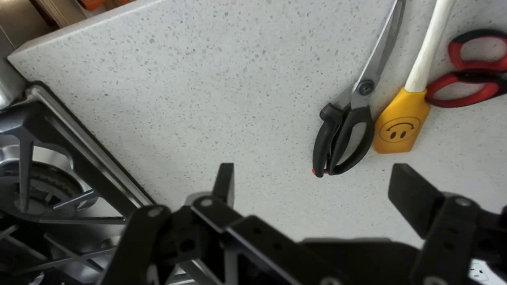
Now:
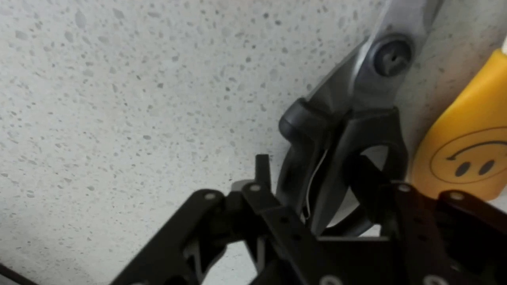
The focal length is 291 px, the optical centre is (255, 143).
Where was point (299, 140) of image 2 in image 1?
[329, 121]
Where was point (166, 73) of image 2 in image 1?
[272, 90]
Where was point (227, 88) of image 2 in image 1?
[295, 97]
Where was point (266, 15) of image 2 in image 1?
[317, 71]
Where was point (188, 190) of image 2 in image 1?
[264, 144]
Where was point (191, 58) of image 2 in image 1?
[284, 85]
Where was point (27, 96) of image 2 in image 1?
[208, 98]
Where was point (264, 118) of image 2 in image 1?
[308, 110]
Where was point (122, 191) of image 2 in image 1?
[231, 144]
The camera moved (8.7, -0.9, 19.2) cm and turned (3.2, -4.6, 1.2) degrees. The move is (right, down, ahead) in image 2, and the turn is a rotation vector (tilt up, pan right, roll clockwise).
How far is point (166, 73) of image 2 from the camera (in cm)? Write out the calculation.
In image 1: (272, 90)
Lens distortion: small
Corrected for the turn = (272, 90) rotated by (-3.2, 4.6, -1.2) degrees = (294, 106)
Shift in x = 294 - 166 = 128 px
Pixels from centre = 294 - 255 = 39 px
Depth = (focal length * move right - pixels from centre * move ahead) / shift = (291 * 8.7 - 39 * 19.2) / 128 = (2531.7 - 748.8) / 128 = 1782.9 / 128 = 13.9 cm
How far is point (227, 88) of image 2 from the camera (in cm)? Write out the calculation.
In image 1: (295, 97)
Lens distortion: small
Corrected for the turn = (295, 97) rotated by (-3.2, 4.6, -1.2) degrees = (318, 112)
Shift in x = 318 - 227 = 91 px
Pixels from centre = 318 - 255 = 63 px
Depth = (focal length * move right - pixels from centre * move ahead) / shift = (291 * 8.7 - 63 * 19.2) / 91 = (2531.7 - 1209.6) / 91 = 1322.1 / 91 = 14.5 cm
